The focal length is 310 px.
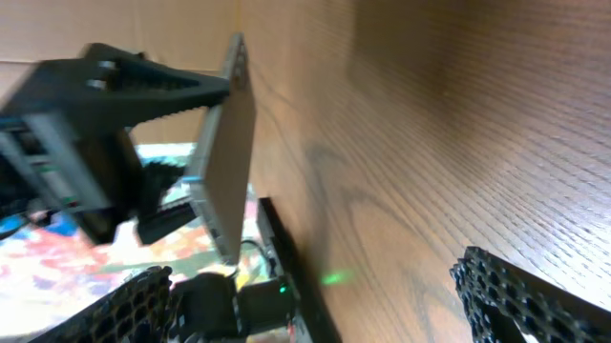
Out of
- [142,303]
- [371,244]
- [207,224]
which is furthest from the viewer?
[371,244]

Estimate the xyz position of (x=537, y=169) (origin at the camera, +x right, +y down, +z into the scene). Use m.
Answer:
(0.110, 0.000, 0.143)

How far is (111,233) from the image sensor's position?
0.637ft

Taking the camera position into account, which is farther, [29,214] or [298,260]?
[298,260]

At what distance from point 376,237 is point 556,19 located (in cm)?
18.8

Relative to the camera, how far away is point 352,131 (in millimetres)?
289

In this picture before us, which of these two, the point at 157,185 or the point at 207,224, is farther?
the point at 157,185

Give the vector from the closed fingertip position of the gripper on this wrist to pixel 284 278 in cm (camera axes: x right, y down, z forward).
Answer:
(-2.4, 11.5, 33.0)

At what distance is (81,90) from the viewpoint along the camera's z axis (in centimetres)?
13.6

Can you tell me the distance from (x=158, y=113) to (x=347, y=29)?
8.04 inches

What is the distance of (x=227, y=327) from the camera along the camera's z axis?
1.218ft

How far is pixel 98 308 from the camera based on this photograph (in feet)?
0.23

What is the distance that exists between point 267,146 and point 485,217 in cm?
42.4

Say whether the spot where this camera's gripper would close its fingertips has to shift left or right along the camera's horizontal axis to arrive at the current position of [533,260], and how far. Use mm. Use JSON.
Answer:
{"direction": "right", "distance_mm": 111}

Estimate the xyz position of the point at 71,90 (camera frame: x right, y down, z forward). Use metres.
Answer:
(-0.100, -0.034, 0.133)

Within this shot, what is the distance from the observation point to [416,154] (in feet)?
0.70

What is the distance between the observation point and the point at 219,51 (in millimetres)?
748

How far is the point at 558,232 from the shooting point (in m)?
0.14

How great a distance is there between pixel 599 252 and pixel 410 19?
0.17 m

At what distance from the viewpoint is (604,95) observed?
11.9cm

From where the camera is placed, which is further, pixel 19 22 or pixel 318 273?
pixel 19 22

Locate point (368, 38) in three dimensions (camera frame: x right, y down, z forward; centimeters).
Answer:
(5.4, -11.0, 25.7)

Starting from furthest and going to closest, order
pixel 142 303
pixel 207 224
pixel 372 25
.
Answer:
pixel 372 25 > pixel 207 224 > pixel 142 303

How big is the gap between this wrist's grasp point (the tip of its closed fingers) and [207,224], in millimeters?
70

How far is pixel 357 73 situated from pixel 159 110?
18.2 centimetres

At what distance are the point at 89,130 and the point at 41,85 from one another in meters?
0.03

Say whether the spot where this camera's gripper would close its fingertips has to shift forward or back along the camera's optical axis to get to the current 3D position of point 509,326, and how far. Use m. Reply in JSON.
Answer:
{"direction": "back", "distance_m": 0.032}
